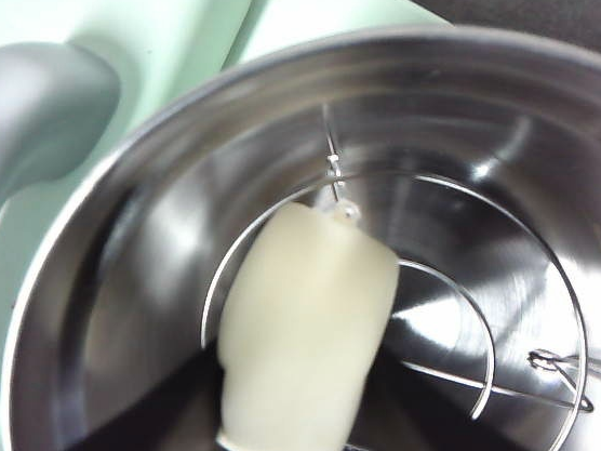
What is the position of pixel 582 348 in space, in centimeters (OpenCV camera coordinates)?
(8.3, 3.7, 14.6)

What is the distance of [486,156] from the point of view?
0.123 metres

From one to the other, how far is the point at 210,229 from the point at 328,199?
0.119ft

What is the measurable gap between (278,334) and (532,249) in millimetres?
87

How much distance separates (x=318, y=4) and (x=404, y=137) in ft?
0.182

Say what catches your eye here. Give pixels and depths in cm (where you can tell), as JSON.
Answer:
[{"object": "steel pot", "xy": [142, 193], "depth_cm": 9.8}, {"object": "wire rack", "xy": [493, 344]}, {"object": "plain smooth bun", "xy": [305, 333], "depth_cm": 9.2}]

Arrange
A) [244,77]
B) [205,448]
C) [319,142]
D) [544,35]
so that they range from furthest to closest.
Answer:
1. [544,35]
2. [319,142]
3. [205,448]
4. [244,77]

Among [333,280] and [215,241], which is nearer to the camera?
[333,280]

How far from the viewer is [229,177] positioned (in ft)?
0.398

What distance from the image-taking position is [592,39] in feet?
0.647

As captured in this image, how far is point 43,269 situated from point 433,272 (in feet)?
0.371

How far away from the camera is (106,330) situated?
112mm

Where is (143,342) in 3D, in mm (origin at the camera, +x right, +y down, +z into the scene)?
(-40, 30, 122)

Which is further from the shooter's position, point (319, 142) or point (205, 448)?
point (319, 142)

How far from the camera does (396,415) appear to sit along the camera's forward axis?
0.293 feet

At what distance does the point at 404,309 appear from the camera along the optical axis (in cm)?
16.1

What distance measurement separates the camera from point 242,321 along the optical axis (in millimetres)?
96

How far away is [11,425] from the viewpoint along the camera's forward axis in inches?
3.73
